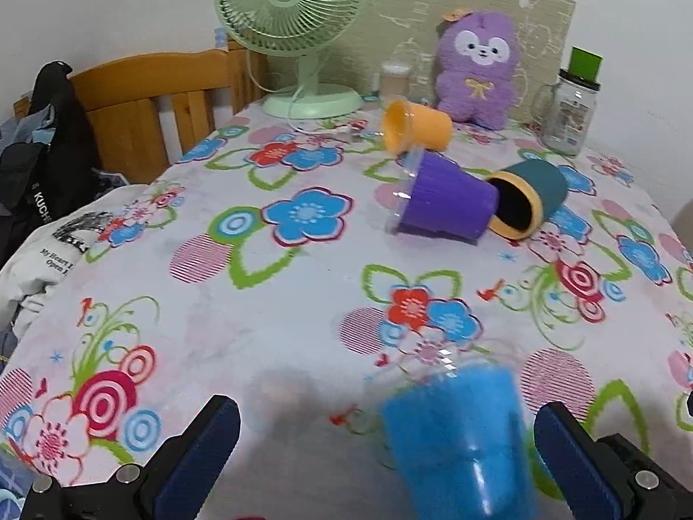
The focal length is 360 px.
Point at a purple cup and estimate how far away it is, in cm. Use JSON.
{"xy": [440, 200], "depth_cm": 26.6}
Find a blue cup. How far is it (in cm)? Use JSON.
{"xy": [456, 434], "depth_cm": 12.7}
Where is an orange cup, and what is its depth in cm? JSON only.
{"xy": [408, 124], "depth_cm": 36.8}
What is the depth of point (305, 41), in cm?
39.6
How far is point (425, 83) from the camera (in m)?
0.586
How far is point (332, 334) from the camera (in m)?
0.229
